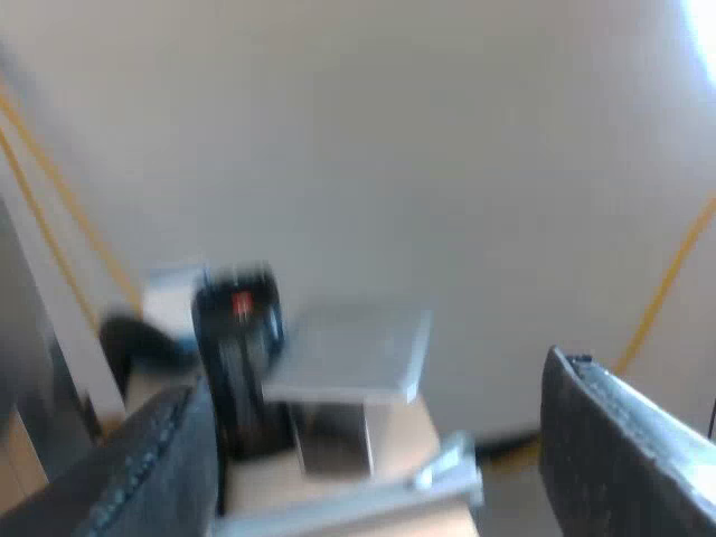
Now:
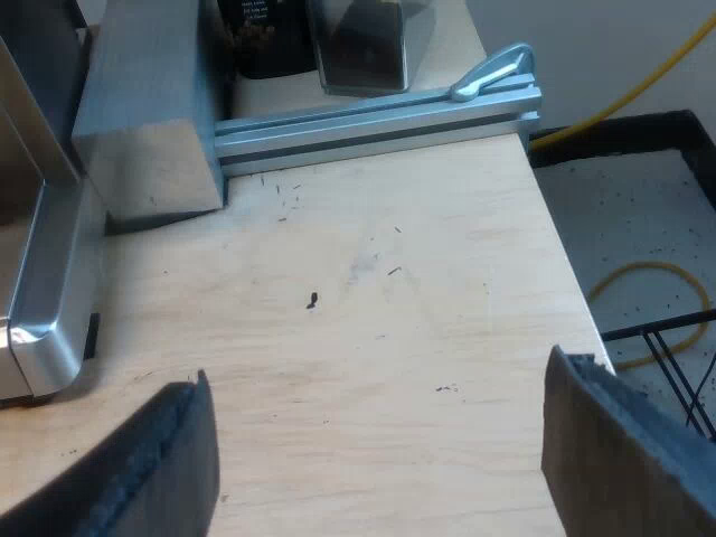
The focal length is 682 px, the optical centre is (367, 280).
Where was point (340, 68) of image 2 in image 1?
[317, 457]
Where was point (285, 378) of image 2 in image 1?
out of view
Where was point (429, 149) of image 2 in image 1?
[395, 528]
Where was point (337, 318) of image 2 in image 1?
out of view
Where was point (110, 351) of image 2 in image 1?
out of view
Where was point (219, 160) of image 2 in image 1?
out of view
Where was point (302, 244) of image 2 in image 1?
out of view
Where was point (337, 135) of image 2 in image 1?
[316, 525]
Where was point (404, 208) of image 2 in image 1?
out of view
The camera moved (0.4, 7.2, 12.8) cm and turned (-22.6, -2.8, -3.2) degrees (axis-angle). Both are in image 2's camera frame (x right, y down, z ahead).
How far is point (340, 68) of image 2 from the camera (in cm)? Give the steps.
In image 1: (317, 457)
Lens distortion: small
Without the rotation = (317, 457) rotated by (22.6, 2.8, 3.2) degrees = (349, 181)
Parallax in y = 181 - 68 = 113 px
Pixels from centre = 181 - 280 = -99 px
Depth = (focal length · move down - pixels from centre · move ahead) / parallax = (682 · 7.2 - (-99) · 12.8) / 113 = (4910.4 - (-1267.2)) / 113 = 6177.6 / 113 = 54.7 cm
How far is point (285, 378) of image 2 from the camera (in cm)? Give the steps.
In image 1: out of view, so can't triangulate
Depth by eye ≈ 40.0 cm
